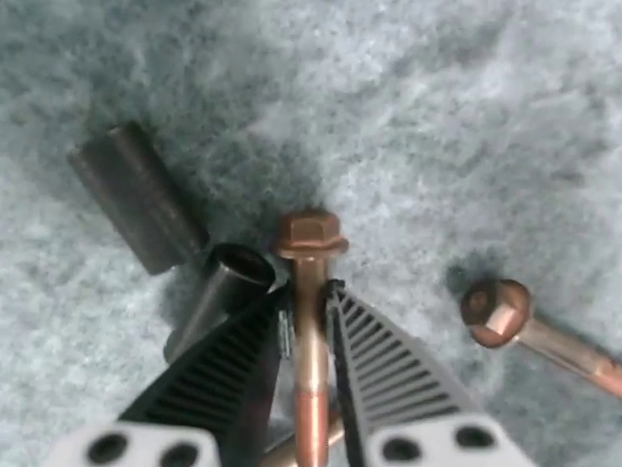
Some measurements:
> Given 94 mm, is pixel 40,402 nearer the camera than that?
no
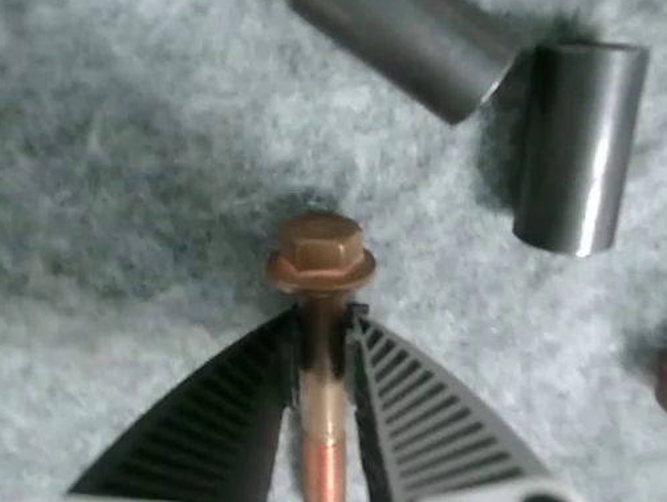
> Given 60 mm, is pixel 238,230 nearer the camera than that?
no
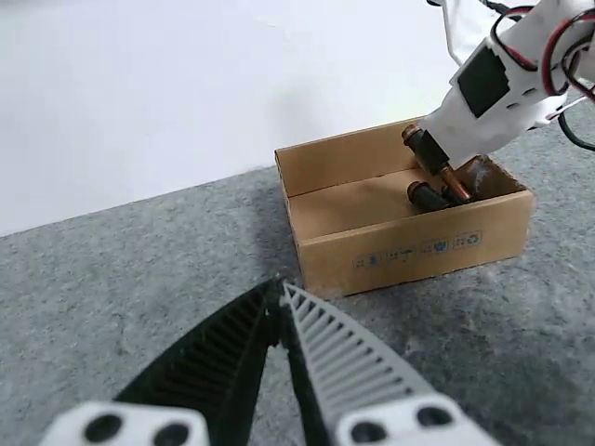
> Given 200 mm, is pixel 271,190 nearer the camera than that?
no
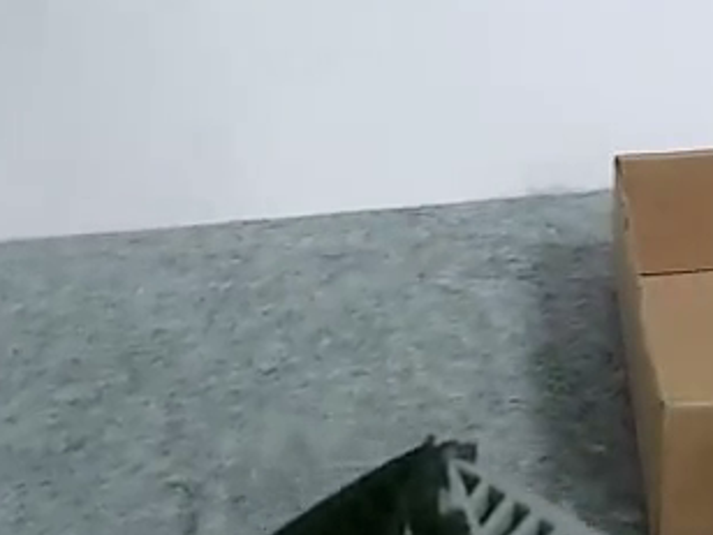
> Given 200 mm, is pixel 466,306 nearer the camera than that?
no
